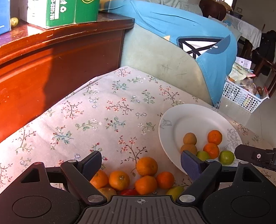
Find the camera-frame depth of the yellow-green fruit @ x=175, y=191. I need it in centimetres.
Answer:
20.4 cm
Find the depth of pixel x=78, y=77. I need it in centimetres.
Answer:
36.1 cm
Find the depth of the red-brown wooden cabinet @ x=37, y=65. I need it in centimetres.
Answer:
24.0 cm
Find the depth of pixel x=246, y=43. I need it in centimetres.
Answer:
191.8 cm
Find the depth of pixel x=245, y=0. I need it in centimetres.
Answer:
264.2 cm
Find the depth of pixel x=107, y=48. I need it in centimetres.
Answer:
39.5 cm
